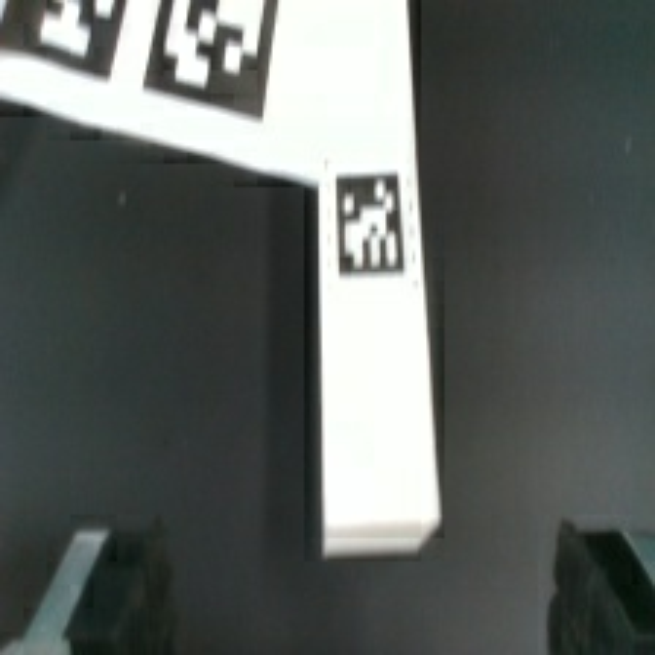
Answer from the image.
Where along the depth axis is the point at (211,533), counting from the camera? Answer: The distance from the camera to the point at (211,533) is 14.8 cm.
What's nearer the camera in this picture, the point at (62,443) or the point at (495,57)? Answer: Depth-wise, of the point at (62,443) and the point at (495,57), the nearer is the point at (62,443).
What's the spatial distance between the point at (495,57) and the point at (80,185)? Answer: The vector from the point at (495,57) to the point at (80,185) has a length of 16.7 cm.
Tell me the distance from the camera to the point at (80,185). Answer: From where the picture was taken, the point at (80,185) is about 17.4 cm away.
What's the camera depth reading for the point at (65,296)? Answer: Looking through the camera, the point at (65,296) is about 16.4 cm away.
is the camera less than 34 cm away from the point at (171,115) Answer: yes
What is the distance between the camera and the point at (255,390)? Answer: From the lens, the point at (255,390) is about 15.9 cm away.
